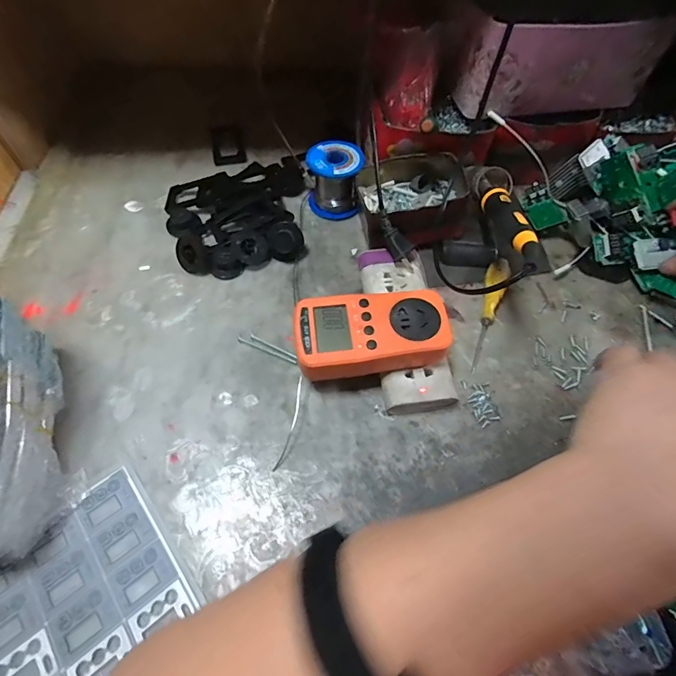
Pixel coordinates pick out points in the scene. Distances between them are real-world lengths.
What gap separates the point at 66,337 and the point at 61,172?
0.249 metres

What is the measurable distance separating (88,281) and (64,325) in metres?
0.056

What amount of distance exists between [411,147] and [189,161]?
0.285m

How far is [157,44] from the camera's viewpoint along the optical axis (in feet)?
1.976

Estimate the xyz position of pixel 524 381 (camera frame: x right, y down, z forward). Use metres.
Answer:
(0.176, 0.041, 0.381)

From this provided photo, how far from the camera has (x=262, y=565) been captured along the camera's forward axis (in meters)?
0.299

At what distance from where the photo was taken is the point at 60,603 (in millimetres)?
283

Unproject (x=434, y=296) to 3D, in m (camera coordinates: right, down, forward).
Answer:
(0.083, -0.036, 0.348)

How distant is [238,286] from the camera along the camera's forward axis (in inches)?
16.81

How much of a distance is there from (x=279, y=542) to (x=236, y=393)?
130 millimetres

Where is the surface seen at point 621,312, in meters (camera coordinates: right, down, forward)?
(0.299, -0.027, 0.425)

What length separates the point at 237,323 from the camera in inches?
15.86

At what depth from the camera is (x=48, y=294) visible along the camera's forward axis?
411 mm

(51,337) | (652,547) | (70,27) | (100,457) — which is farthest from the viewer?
(70,27)

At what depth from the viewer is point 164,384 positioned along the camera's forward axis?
0.369m

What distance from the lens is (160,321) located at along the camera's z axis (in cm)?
40.2

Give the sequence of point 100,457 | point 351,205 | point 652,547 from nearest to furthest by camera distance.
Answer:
1. point 652,547
2. point 100,457
3. point 351,205

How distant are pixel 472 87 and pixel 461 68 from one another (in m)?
0.025

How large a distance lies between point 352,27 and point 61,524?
0.663 meters

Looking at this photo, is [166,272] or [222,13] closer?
[166,272]

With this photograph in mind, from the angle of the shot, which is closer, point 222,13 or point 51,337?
point 51,337

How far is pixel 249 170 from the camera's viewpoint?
507 mm
